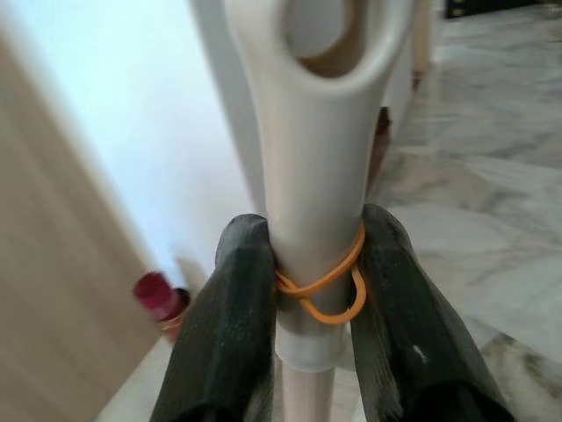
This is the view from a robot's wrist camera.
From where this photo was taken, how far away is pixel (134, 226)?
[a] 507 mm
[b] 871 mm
[b] 871 mm
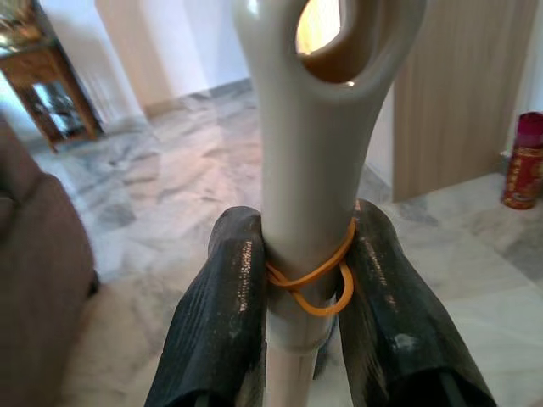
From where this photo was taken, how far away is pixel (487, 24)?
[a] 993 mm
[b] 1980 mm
[a] 993 mm
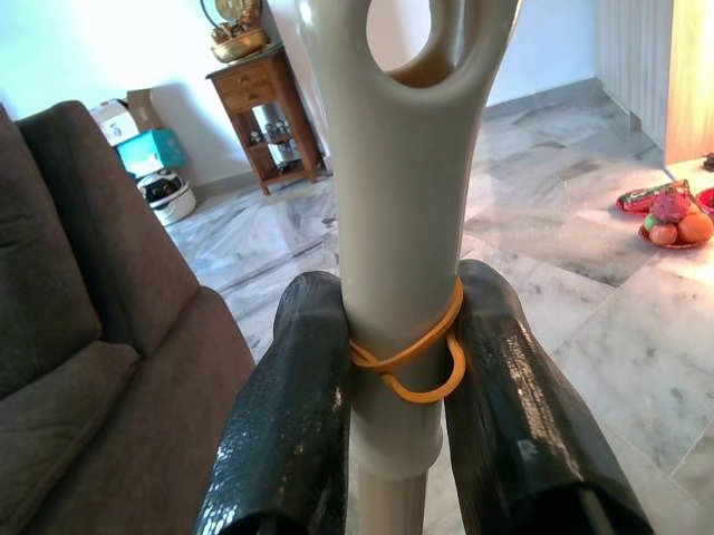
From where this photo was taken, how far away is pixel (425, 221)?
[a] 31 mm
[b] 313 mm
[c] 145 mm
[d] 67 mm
[d] 67 mm
